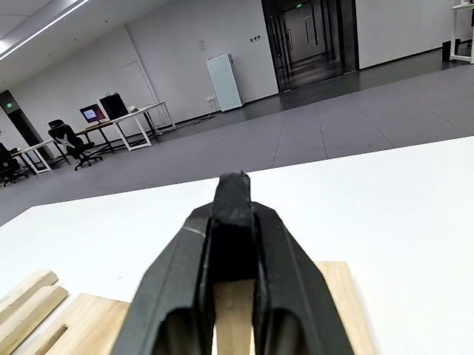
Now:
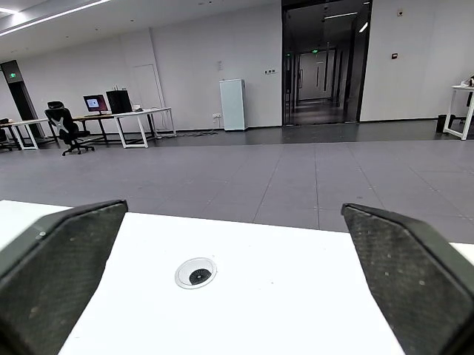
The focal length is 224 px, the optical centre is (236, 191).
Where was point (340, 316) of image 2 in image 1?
[341, 218]
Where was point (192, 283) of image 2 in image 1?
hidden
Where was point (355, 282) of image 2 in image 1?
[354, 192]
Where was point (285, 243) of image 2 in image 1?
[287, 179]
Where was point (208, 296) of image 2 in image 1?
hidden
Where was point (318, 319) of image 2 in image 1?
[321, 224]
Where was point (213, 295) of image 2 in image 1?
hidden
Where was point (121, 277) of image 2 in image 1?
[146, 235]
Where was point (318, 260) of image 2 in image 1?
[318, 184]
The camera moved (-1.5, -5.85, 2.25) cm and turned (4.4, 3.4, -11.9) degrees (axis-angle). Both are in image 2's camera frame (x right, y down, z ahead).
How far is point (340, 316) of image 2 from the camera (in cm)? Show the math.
Match in image 1: (341, 218)
Lens distortion: small
Corrected for the turn = (341, 218) rotated by (-4.4, -3.4, 11.9) degrees = (317, 254)
Disparity in y = 254 - 316 = -62 px
Pixels from centre = 254 - 191 = 63 px
Depth = (focal length × move down - pixels from centre × move ahead) / disparity = (224 × (-5.85) - 63 × 2.25) / (-62) = (-1310.4 - 141.75) / (-62) = -1452.15 / (-62) = 23.4 cm
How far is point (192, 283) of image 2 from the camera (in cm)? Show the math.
Match in image 1: hidden, so can't triangulate
Depth ≈ 29.5 cm
